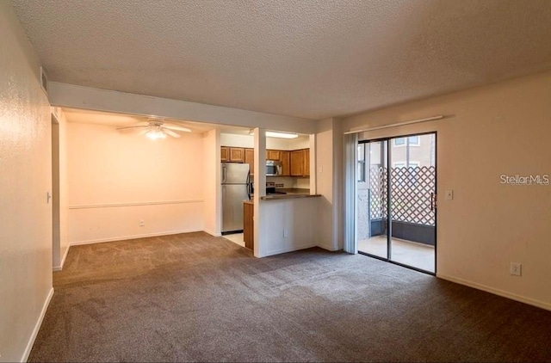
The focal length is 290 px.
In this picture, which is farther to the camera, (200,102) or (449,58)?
(200,102)

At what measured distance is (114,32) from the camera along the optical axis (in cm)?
215

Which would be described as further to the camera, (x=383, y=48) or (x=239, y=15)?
(x=383, y=48)

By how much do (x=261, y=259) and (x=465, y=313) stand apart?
2781mm

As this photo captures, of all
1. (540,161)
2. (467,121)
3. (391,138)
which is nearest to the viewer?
(540,161)

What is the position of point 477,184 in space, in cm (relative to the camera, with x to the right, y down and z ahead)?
(244, 4, 346)

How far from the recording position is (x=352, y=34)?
2160 millimetres

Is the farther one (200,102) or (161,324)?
(200,102)

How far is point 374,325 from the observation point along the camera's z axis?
2592 mm

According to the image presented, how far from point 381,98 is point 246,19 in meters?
2.52

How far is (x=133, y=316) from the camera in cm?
275

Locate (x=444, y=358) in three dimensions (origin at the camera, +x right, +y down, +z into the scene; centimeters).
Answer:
(125, 131, 213)

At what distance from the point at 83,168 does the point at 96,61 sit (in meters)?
3.67

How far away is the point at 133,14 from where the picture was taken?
1.92 m

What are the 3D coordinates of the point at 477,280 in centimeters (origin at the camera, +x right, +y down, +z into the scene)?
(244, 120, 346)

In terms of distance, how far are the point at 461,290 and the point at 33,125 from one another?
15.6 ft

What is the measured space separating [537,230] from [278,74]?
316 centimetres

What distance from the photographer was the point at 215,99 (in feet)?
12.9

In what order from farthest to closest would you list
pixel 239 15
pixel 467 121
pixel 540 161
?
pixel 467 121 → pixel 540 161 → pixel 239 15

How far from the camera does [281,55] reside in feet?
8.27

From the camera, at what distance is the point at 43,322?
264cm

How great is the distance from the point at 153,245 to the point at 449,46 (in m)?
5.43

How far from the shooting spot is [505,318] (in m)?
2.72
